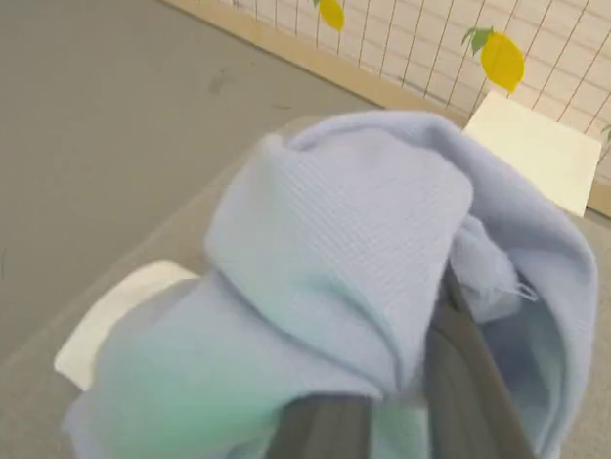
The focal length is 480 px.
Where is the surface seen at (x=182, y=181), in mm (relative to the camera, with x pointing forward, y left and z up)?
(831, 201, 82)

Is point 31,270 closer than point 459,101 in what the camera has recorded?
Yes

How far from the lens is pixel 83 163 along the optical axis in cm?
84.2

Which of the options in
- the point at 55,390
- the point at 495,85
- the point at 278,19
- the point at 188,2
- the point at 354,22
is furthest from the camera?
the point at 188,2

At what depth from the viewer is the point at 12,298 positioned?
695 millimetres

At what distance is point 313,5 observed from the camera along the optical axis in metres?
0.90

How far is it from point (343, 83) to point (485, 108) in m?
0.32

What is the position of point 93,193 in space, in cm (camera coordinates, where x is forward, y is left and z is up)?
(80.5, 33.0, 5.9)

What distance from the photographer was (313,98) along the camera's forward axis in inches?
38.27

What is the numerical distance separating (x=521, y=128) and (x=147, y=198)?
627 millimetres

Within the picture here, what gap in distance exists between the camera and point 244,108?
946 millimetres

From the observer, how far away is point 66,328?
10.94 inches

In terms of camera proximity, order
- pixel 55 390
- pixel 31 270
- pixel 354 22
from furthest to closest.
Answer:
pixel 354 22, pixel 31 270, pixel 55 390

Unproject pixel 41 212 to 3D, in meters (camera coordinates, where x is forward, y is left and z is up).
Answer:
(0.782, 0.394, 0.027)

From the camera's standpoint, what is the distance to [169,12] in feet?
3.67

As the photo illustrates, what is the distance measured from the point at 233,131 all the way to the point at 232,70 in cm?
18.4

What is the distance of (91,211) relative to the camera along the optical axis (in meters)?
0.78

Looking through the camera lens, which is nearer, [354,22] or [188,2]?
[354,22]

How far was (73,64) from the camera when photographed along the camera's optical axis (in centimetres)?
98.9

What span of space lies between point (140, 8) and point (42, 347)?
1049 millimetres

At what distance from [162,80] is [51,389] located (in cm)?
83.0

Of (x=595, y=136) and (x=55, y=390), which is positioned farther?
(x=595, y=136)

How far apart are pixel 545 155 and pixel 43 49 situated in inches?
38.54
